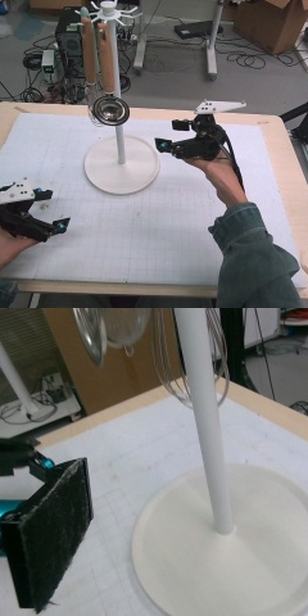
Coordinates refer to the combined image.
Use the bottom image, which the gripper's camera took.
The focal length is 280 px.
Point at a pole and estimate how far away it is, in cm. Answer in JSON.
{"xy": [204, 416], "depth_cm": 21.0}
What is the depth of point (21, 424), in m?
1.962
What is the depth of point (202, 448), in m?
0.233
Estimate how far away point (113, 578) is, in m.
0.295
